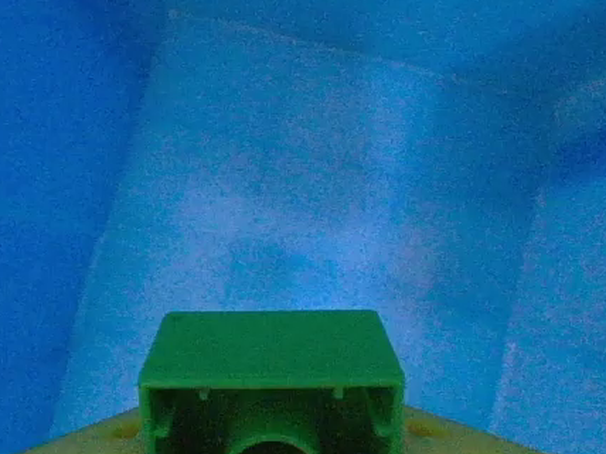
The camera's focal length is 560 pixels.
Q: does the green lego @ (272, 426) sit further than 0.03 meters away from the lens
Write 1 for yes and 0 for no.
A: 1
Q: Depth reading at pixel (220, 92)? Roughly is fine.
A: 0.17 meters
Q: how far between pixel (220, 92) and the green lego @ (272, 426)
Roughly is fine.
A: 0.12 meters
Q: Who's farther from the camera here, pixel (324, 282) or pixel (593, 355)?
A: pixel (324, 282)
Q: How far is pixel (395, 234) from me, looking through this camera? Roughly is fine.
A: 0.17 meters
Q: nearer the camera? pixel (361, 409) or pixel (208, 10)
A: pixel (361, 409)
